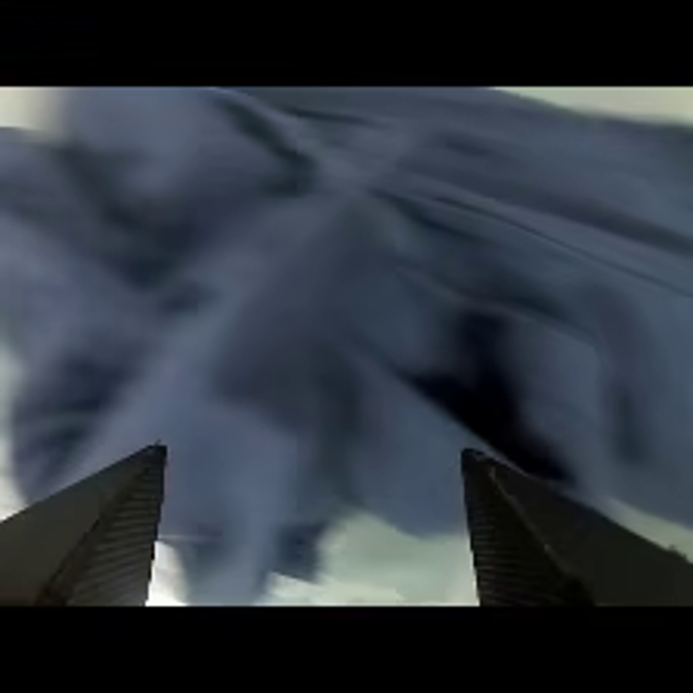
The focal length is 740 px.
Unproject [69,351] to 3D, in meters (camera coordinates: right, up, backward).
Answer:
(-0.112, 0.003, -0.330)

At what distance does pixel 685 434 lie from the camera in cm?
27.2

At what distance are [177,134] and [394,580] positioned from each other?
0.670 feet

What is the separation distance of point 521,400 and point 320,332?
83mm

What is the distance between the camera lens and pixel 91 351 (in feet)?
1.071

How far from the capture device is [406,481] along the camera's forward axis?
0.302 meters

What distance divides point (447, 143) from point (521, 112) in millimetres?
28

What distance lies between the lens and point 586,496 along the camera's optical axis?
11.26 inches

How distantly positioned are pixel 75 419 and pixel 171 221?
0.332ft

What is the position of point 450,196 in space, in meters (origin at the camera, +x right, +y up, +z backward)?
(0.048, 0.061, -0.279)

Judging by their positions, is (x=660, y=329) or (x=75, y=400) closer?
(x=660, y=329)

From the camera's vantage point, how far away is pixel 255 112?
11.49 inches

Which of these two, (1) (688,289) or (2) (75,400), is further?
(2) (75,400)

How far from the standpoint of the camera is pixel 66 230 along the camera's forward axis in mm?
320

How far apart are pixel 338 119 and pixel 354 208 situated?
0.113 feet

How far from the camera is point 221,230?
0.302m

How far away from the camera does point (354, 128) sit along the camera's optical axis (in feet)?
0.932

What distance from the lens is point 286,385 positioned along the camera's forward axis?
1.003ft

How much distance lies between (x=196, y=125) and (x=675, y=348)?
201 millimetres

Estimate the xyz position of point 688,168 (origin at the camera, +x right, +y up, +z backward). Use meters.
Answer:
(0.124, 0.064, -0.252)
